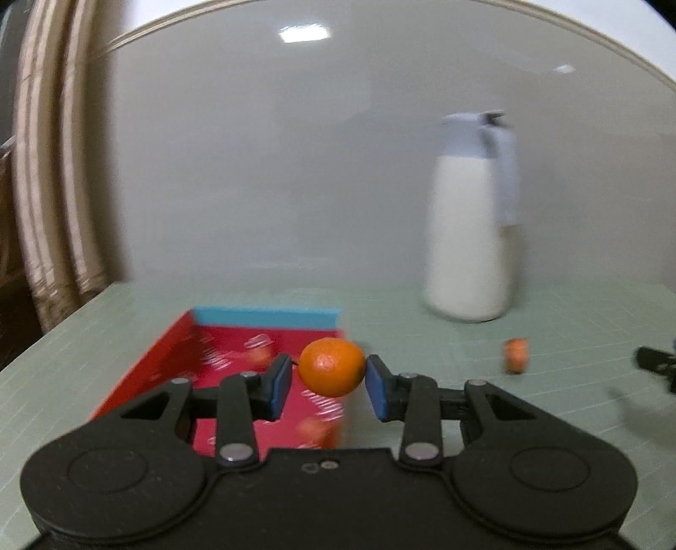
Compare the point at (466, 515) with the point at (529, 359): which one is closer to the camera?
the point at (466, 515)
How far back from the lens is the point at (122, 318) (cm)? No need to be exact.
approx. 41cm
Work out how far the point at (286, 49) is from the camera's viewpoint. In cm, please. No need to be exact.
approx. 42cm
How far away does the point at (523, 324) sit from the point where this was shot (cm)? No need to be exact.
approx. 37cm
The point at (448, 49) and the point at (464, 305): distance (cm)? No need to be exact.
approx. 42cm
